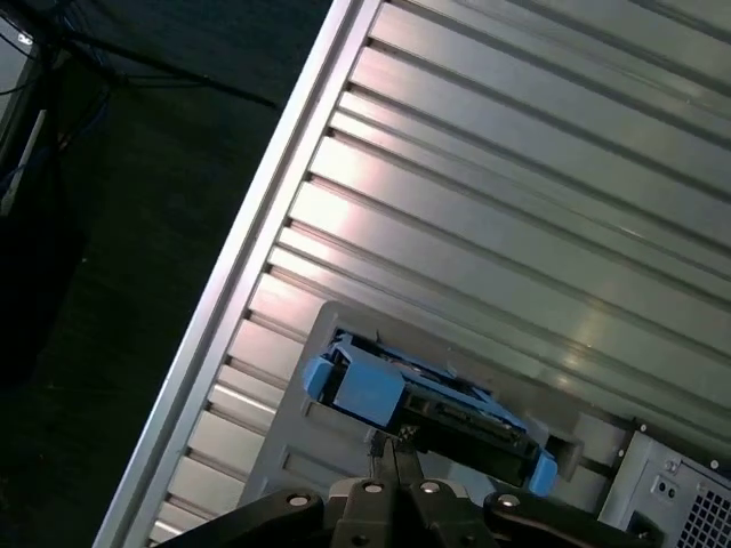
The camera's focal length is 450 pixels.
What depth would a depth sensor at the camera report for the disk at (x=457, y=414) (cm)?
~20.3 cm
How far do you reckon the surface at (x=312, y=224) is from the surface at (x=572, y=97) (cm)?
~23.1 cm
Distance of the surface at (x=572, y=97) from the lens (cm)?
~35.7 cm
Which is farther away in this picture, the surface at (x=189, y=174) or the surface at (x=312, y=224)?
The surface at (x=189, y=174)
